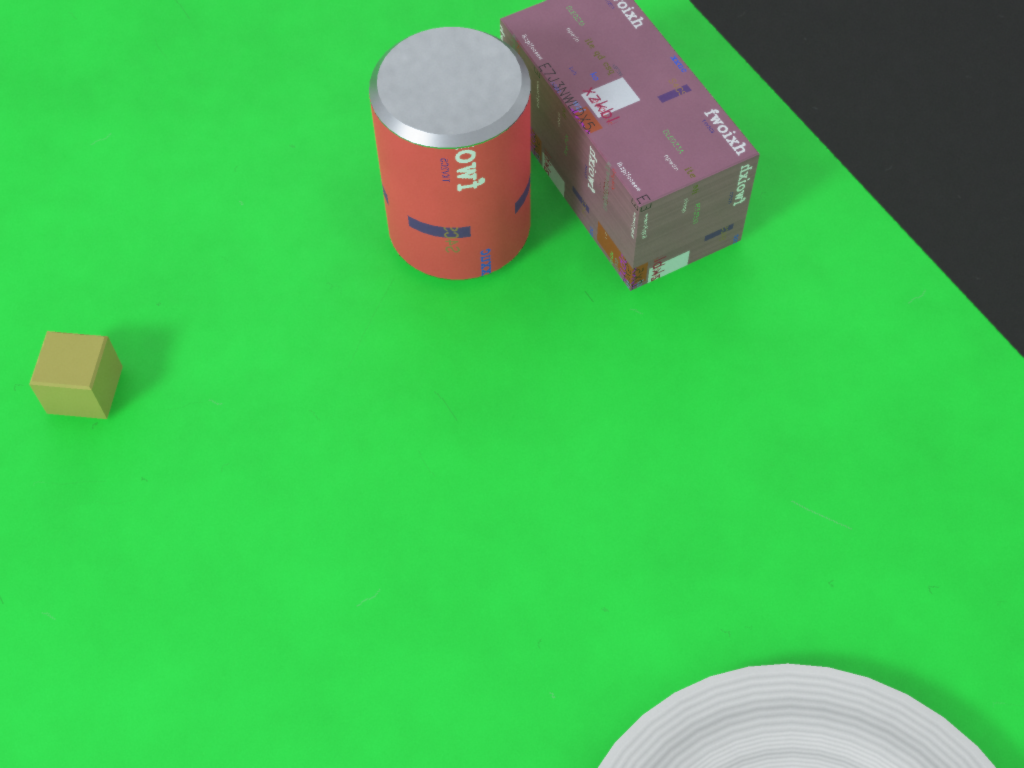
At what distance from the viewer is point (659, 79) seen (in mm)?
680

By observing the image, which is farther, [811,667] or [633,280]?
[633,280]

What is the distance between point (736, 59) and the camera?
2.561 feet

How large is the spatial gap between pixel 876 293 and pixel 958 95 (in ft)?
4.263

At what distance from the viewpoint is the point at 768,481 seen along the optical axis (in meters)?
0.644

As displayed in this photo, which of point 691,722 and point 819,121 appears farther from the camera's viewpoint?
point 819,121

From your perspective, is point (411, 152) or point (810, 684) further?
point (411, 152)

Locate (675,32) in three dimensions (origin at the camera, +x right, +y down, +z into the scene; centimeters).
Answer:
(9.4, -20.2, 79.2)

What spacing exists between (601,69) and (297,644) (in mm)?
314

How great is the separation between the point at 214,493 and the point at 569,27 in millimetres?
292

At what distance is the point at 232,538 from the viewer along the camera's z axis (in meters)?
0.631

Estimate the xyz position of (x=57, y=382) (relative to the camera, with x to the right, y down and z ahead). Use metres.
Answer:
(-0.211, -0.001, 0.640)

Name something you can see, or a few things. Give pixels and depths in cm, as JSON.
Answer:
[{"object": "can", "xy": [454, 150], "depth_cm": 61.3}]

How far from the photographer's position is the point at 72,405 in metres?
0.655

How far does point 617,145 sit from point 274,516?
0.782ft

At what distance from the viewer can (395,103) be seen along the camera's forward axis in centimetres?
62.0

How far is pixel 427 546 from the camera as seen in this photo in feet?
2.062

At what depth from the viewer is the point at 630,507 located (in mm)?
637
